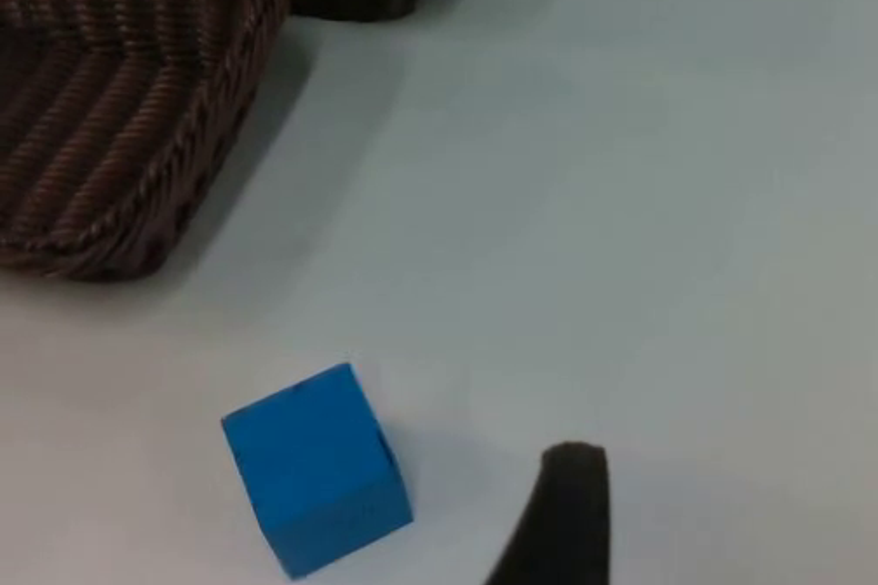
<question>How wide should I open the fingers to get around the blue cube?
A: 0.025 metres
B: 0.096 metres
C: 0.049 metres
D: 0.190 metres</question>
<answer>C: 0.049 metres</answer>
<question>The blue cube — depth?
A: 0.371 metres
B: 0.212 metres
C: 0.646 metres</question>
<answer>A: 0.371 metres</answer>
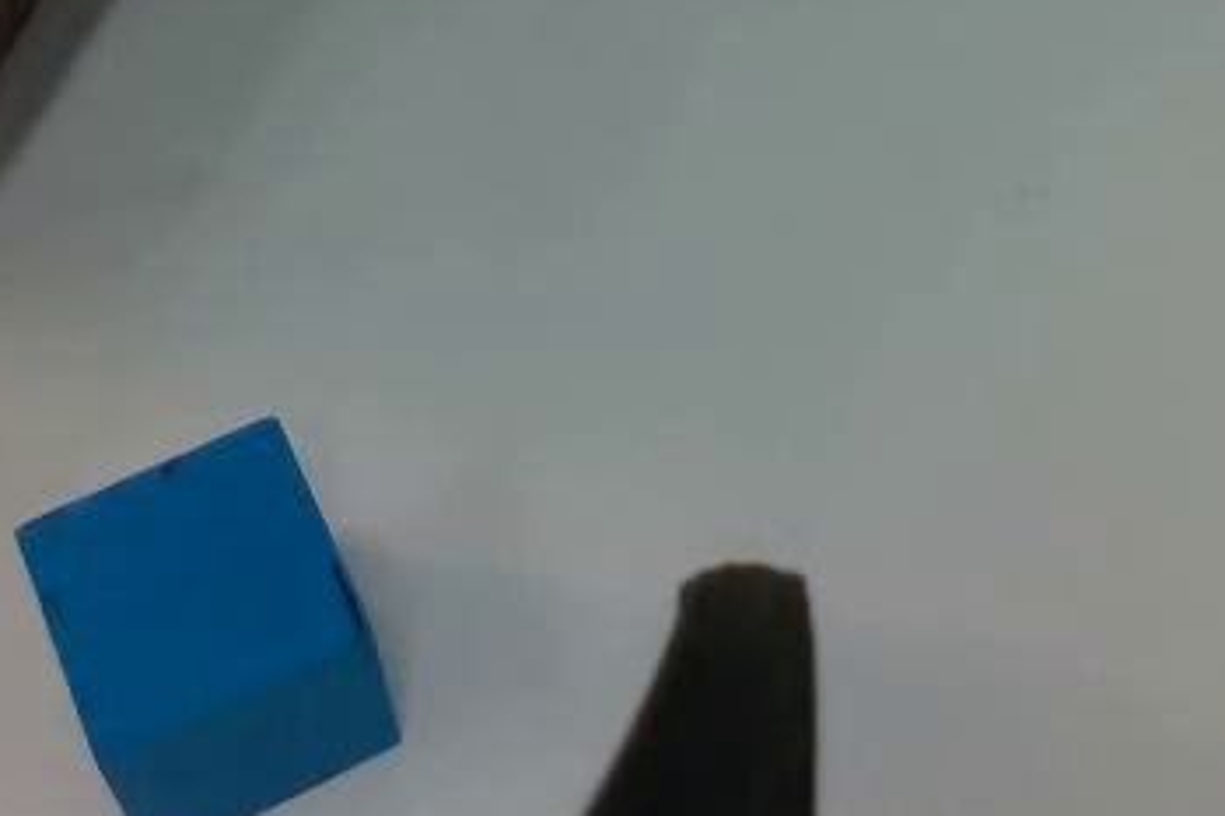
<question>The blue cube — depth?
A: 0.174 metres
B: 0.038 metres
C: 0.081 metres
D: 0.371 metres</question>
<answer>D: 0.371 metres</answer>
